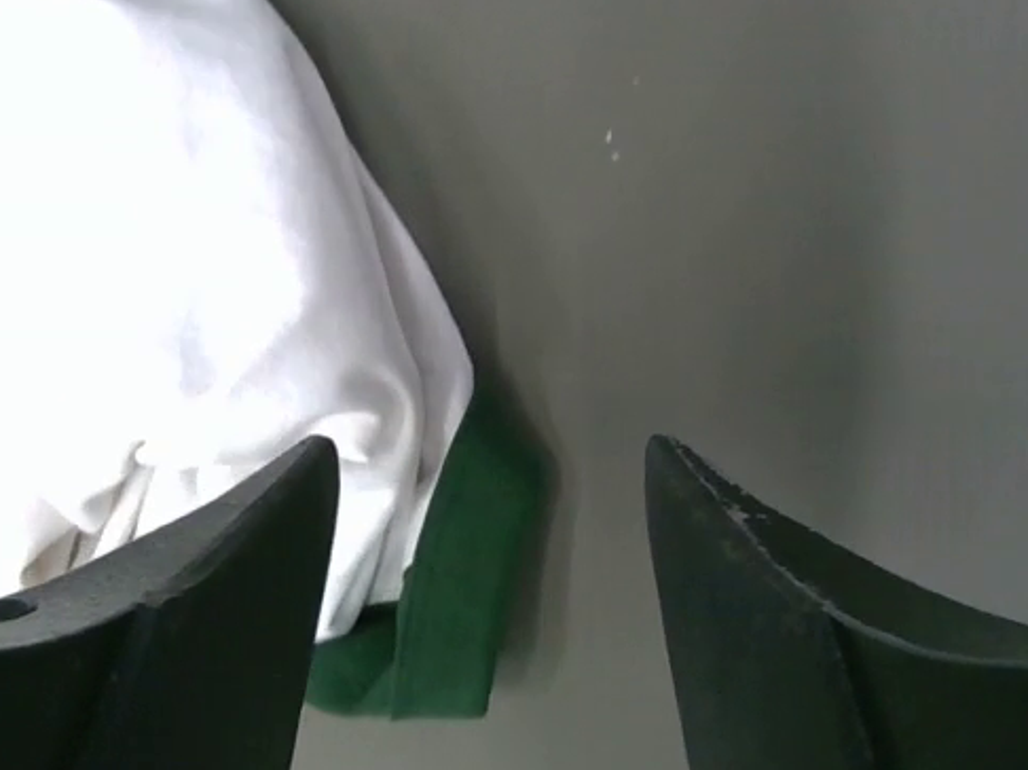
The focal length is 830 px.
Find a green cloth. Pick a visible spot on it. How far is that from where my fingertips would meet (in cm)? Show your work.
Where the fingertips would meet: at (489, 441), depth ≈ 14.9 cm
Green cloth: at (417, 658), depth ≈ 20.3 cm
Ahead = object depth − fingertip depth = 20.3 − 14.9 = 5.4 cm
Right of the fingertips ≈ -1.9 cm
Down from the fingertips ≈ 6.1 cm
Total distance = √(ahead² + right² + down²) = √(5.4² + (-1.9)² + 6.1²) = 8.4 cm
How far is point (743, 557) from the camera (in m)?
0.090
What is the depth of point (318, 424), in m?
0.183
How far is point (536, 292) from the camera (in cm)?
21.9
